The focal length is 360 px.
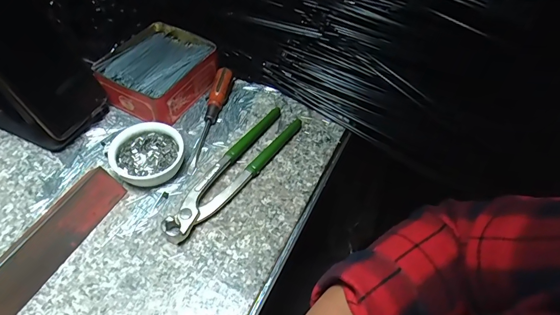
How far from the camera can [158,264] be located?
1.058ft

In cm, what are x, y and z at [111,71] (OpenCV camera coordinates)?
(-19.5, -10.0, 42.0)

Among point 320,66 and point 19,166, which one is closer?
point 19,166

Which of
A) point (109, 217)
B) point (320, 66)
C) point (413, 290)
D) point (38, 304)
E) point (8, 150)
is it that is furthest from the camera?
point (320, 66)

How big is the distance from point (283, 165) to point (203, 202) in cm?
9.7

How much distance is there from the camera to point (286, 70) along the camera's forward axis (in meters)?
0.489

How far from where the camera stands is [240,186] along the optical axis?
37.5cm

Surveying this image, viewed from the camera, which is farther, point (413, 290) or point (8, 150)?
point (8, 150)

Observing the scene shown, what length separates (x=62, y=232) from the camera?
0.318 m

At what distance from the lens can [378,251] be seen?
278mm

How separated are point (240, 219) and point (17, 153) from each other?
0.252 meters

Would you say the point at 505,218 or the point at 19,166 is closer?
the point at 505,218

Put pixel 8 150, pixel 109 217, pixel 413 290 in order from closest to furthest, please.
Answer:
pixel 413 290, pixel 109 217, pixel 8 150

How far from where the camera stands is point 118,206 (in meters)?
0.355

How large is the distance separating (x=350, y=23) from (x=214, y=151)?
0.873ft

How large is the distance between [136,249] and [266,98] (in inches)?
9.51

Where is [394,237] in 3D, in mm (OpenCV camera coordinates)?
(92, 64, 291)

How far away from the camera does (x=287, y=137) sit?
1.394 feet

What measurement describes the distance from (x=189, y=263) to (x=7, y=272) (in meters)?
0.141

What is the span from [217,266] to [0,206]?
0.219 m

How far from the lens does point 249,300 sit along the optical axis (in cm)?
30.9

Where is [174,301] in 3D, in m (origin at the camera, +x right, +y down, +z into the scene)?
(-0.088, 0.121, 0.303)

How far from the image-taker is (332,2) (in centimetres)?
50.7
